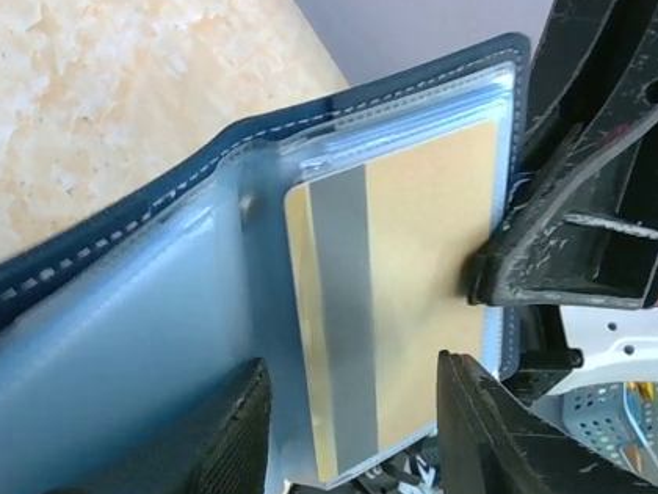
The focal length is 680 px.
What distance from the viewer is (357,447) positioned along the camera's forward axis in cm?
16.6

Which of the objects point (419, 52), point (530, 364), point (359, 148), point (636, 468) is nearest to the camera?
point (359, 148)

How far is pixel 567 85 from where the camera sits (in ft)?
0.651

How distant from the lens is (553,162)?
179mm

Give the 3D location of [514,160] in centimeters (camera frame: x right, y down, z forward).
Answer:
(4.7, -2.2, 16.9)

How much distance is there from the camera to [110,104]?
42.4 cm

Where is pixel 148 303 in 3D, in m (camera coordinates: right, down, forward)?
(-0.029, 0.009, 0.109)

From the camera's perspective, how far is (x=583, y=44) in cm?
20.4

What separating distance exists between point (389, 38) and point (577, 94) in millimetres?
532

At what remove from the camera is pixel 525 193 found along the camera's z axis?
0.562ft

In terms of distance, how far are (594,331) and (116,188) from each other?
32.3cm

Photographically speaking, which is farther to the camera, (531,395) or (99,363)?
(531,395)

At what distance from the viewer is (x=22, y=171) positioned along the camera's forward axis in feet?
1.177

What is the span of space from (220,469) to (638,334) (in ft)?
1.437

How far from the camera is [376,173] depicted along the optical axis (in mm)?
133

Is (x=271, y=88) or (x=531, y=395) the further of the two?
(x=271, y=88)

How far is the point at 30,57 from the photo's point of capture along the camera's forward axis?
38.9 centimetres

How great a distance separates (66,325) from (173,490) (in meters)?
0.034

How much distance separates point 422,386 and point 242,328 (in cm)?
6.1

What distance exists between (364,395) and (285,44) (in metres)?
0.504

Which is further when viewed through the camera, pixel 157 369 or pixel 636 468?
pixel 636 468

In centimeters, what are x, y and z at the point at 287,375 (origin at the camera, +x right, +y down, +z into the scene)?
(-0.9, 2.7, 14.3)

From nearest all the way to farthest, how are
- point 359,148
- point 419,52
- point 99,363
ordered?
point 99,363 → point 359,148 → point 419,52
